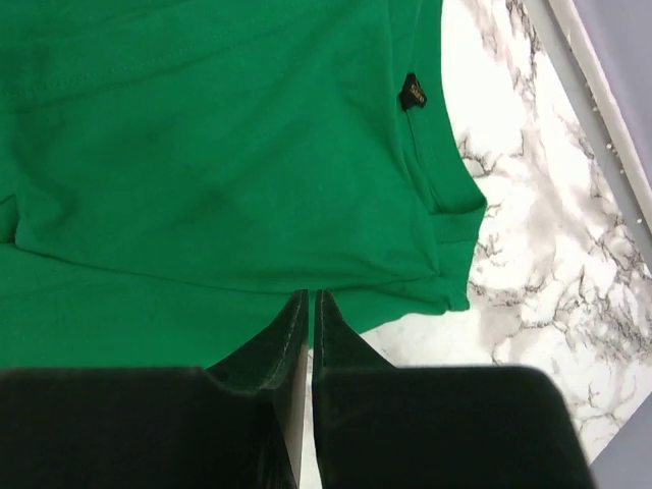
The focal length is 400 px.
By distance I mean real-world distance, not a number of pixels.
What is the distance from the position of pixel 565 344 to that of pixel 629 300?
7.4cm

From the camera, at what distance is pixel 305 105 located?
19.8 cm

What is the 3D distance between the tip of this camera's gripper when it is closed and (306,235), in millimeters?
70

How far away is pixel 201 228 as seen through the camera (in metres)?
0.195

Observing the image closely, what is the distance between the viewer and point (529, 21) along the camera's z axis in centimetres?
23.6

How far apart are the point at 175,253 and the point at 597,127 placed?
0.286 m

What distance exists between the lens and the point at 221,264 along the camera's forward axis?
7.99 inches

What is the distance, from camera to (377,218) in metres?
0.227

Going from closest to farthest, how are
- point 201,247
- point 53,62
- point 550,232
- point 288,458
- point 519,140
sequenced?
point 288,458 → point 53,62 → point 201,247 → point 519,140 → point 550,232

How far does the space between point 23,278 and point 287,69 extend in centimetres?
15.2

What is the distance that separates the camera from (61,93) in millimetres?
162

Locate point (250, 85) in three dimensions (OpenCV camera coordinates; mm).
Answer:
(-37, -75, 185)

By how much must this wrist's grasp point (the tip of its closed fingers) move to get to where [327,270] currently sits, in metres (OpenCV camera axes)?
(0.005, -0.006, 0.075)

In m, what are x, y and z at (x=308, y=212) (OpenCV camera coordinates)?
(-0.011, -0.018, 0.212)

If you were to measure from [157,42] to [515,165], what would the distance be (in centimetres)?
21.8

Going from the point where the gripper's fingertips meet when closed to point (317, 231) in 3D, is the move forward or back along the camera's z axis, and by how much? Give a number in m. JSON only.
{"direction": "forward", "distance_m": 0.067}

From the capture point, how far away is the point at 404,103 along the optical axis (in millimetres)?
217

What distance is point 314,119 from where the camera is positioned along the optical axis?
7.93 inches

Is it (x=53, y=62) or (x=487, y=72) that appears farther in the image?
(x=487, y=72)

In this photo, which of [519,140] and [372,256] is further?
[519,140]

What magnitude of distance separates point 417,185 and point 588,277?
0.182 metres

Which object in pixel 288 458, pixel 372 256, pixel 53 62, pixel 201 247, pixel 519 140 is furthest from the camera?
pixel 519 140

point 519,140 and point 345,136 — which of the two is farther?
point 519,140

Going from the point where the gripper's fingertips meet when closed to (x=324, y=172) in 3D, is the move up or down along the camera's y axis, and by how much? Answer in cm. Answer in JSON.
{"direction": "up", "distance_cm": 5.8}

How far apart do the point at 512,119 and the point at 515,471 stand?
261 mm

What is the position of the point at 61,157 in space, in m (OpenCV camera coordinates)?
(-0.113, -0.038, 0.167)

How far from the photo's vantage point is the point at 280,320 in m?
0.112
